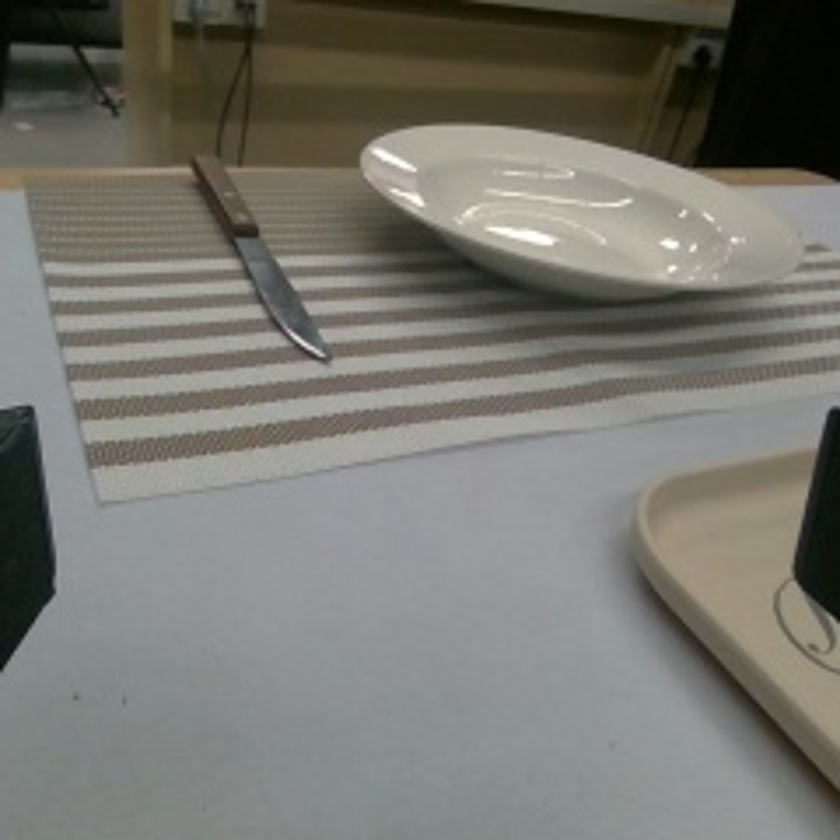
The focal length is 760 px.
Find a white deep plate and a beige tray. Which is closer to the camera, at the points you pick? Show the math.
White deep plate: pixel (582, 208), depth ≈ 42.6 cm
Beige tray: pixel (736, 565), depth ≈ 21.0 cm
Comparison: 21.0 < 42.6
Answer: beige tray
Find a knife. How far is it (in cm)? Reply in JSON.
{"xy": [260, 278], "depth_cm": 31.8}
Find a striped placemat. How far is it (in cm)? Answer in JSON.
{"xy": [442, 372], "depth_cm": 27.9}
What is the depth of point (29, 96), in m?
2.968
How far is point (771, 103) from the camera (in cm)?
143.8
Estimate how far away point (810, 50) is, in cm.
135.3
